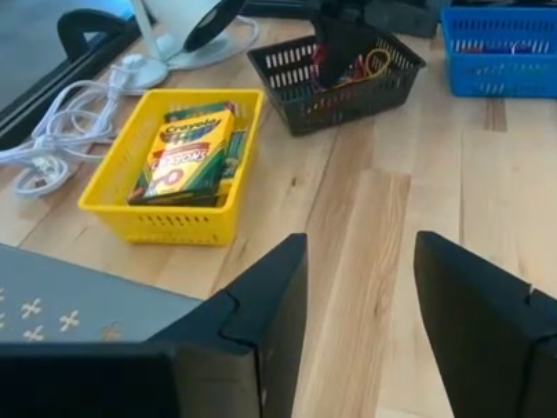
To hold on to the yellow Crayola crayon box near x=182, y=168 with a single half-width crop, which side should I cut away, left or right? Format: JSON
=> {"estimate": "right"}
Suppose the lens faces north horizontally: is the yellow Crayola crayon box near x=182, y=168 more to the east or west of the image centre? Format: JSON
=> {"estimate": "west"}
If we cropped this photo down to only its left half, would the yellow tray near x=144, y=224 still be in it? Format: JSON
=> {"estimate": "yes"}
